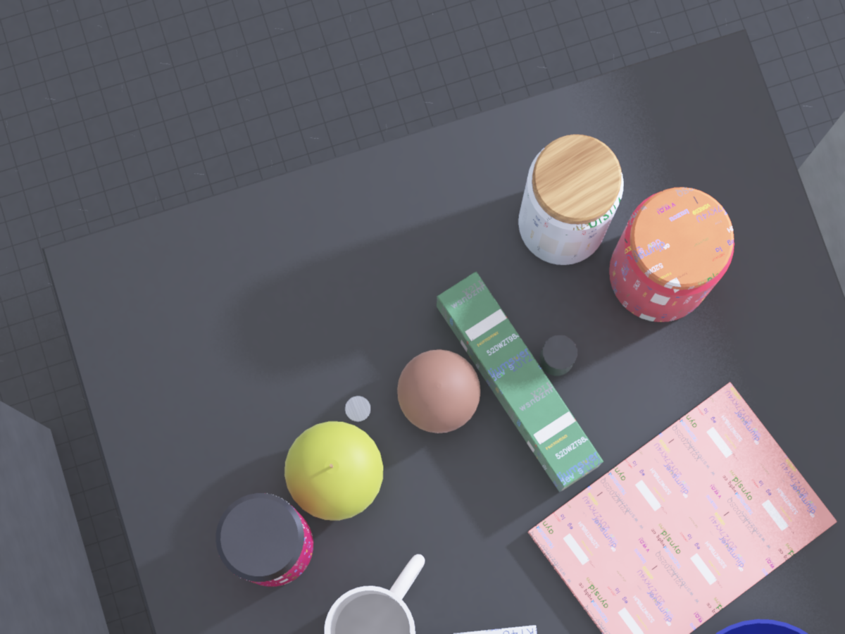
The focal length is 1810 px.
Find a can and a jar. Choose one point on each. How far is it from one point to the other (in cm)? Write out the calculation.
Can: pixel (264, 540), depth ≈ 134.8 cm
Jar: pixel (570, 199), depth ≈ 136.1 cm
Offset across the image ≈ 34.2 cm
Depth offset = 136.1 − 134.8 = 1.3 cm
Straight-line distance = √(offset across the image² + depth offset²) = √(34.2² + 1.3²) = 34.2 cm
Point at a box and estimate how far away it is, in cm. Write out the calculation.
Position in the image: (518, 382)
Edge pixels: (454, 285), (581, 477)
Apparent size = √((581 − 454)² + (477 − 285)²) = 230 px
Real size ≈ 18.3 cm
Distance = focal length × real size ÷ apparent size = 1810 × 18.3 ÷ 230 = 144.0 cm
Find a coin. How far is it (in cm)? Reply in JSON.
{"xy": [358, 408], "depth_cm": 148.6}
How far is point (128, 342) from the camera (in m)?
1.498
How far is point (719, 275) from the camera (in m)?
1.382
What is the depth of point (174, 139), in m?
2.478
